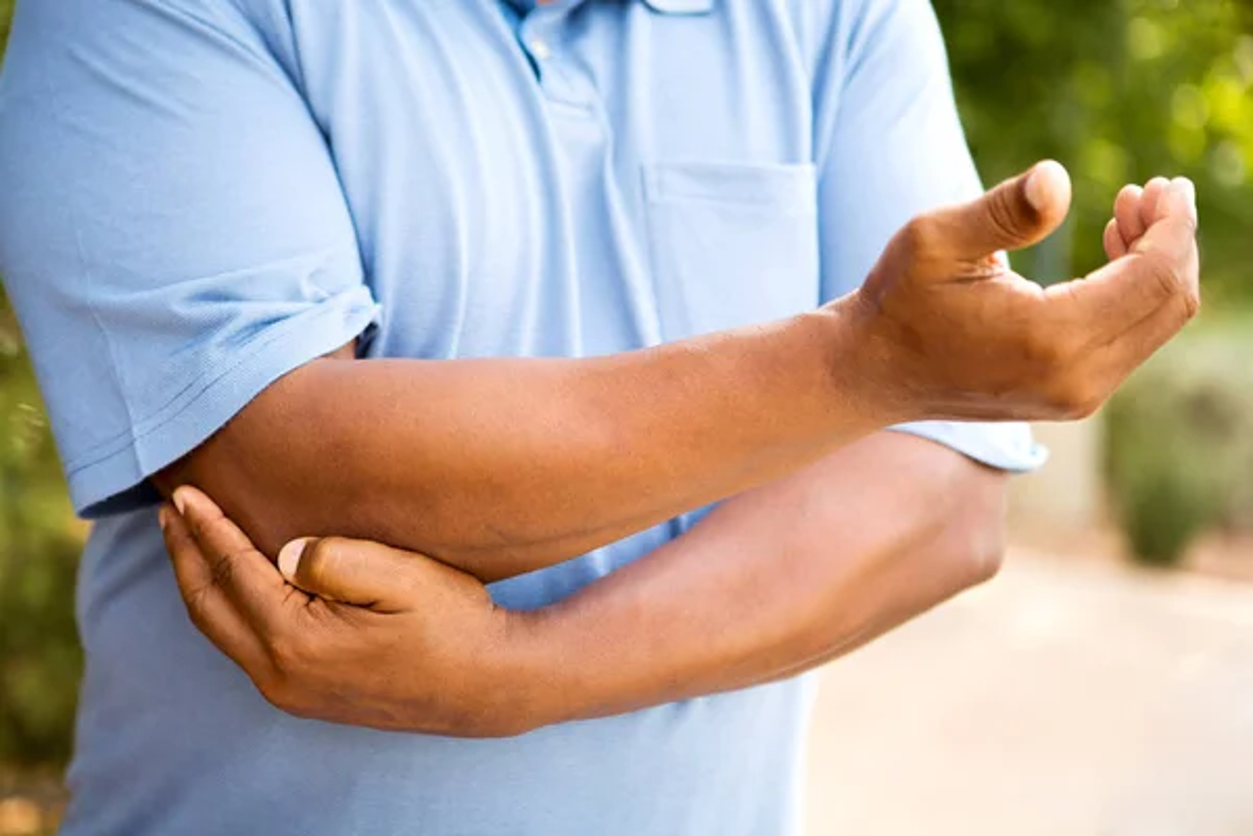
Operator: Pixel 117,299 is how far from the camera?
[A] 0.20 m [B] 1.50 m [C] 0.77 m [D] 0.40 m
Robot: [B]
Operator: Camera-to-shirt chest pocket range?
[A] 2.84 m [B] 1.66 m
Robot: [B]
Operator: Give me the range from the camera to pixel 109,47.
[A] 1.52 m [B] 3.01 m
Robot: [A]
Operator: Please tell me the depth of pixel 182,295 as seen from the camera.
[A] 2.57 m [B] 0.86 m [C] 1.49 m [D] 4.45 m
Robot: [C]
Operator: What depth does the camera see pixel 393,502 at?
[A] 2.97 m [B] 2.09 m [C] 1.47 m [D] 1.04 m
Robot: [C]
